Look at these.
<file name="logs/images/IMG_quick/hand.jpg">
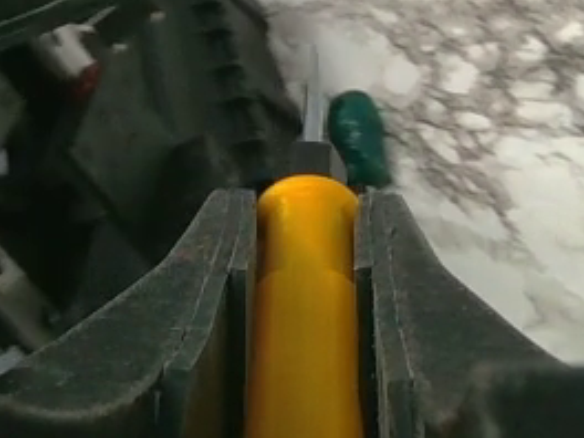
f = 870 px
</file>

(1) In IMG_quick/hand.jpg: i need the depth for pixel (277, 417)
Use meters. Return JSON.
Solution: {"estimate_m": 0.103}
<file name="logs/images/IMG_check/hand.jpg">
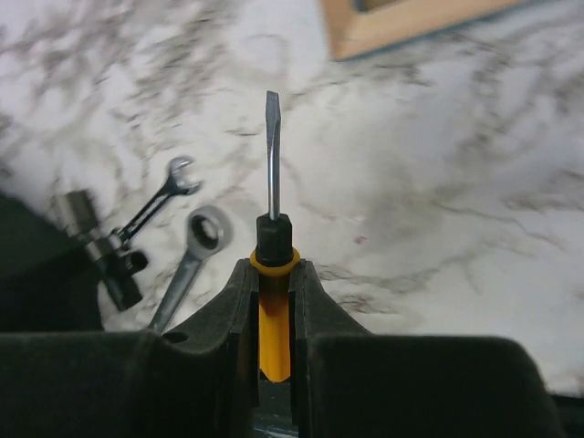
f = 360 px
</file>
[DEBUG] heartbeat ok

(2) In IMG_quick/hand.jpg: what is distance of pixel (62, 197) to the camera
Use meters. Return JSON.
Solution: {"estimate_m": 0.239}
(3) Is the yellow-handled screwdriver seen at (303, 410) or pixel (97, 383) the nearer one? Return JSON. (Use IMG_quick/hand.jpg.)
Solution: {"estimate": "pixel (97, 383)"}
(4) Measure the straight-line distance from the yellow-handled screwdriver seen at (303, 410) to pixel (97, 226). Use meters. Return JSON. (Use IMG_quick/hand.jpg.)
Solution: {"estimate_m": 0.150}
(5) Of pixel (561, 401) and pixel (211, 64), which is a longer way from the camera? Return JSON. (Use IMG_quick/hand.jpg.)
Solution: {"estimate": "pixel (211, 64)"}
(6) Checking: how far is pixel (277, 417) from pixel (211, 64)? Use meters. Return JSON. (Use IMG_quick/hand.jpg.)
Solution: {"estimate_m": 0.373}
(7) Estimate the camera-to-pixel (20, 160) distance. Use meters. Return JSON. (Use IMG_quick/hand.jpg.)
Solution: {"estimate_m": 0.232}
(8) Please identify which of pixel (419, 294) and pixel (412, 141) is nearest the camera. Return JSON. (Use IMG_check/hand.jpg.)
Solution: {"estimate": "pixel (412, 141)"}
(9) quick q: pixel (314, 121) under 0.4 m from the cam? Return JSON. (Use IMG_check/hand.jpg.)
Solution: {"estimate": true}
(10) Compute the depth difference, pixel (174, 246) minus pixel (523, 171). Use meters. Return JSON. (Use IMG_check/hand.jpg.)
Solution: {"estimate_m": 0.149}
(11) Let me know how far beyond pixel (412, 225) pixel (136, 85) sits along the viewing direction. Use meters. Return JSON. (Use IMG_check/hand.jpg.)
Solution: {"estimate_m": 0.061}
